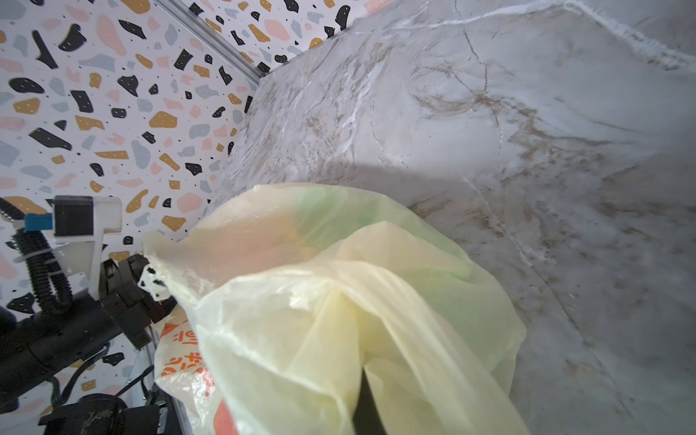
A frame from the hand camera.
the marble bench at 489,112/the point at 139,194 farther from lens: The point at 139,194.
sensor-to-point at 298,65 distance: 55.8 centimetres.
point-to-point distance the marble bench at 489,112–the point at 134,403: 74.1 centimetres.
